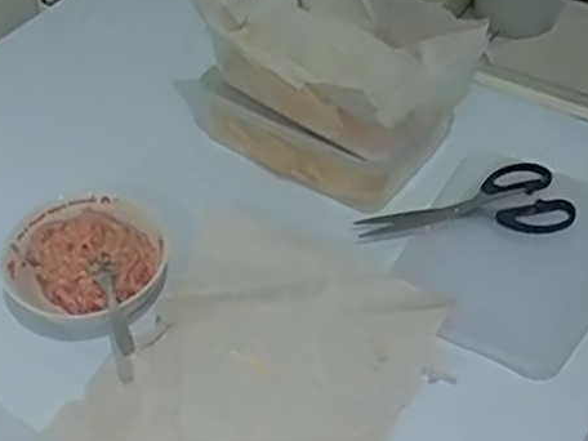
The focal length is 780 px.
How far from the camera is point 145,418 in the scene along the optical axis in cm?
62.2

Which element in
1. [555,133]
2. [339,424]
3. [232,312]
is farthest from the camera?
[555,133]

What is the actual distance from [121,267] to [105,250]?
0.027m

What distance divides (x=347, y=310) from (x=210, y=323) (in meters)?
0.119

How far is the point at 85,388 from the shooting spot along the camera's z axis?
2.087ft

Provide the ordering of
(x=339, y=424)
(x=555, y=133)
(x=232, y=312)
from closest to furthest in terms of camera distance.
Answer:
(x=339, y=424), (x=232, y=312), (x=555, y=133)

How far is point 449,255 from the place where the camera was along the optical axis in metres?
0.727

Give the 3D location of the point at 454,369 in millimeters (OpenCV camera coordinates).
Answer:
(132, 123, 650)

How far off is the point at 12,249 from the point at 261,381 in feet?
0.844

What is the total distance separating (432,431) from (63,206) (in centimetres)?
38.8

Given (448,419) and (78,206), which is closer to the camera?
(448,419)

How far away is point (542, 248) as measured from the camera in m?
0.723

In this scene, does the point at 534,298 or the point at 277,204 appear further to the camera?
the point at 277,204

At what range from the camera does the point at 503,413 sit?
24.80 inches

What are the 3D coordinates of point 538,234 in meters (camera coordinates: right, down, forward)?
(0.221, 0.013, 0.733)

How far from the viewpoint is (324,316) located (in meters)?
0.673

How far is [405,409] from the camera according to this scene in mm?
625

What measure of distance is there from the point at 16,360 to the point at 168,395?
138mm

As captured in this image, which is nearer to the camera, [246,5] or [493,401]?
[493,401]

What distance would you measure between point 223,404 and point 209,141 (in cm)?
32.7

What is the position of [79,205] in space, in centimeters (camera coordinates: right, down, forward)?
(-20.3, -1.4, 72.8)

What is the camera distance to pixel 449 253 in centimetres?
72.8

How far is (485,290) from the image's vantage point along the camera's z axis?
2.197ft
